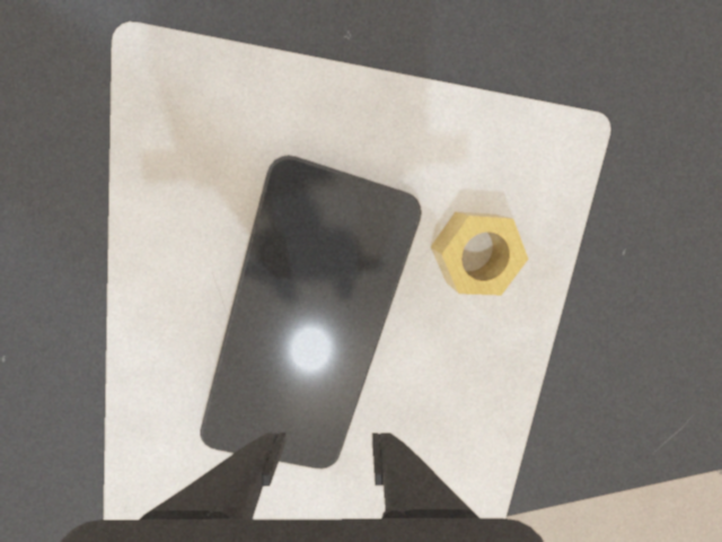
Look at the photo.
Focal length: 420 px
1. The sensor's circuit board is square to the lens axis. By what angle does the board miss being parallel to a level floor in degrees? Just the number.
15
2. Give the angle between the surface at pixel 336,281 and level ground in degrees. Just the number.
0
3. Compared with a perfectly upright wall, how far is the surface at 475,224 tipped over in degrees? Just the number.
90
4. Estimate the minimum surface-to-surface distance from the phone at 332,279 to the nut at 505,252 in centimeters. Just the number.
1
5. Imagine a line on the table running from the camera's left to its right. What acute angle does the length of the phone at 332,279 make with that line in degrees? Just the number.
72
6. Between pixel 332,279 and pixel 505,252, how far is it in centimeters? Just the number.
9
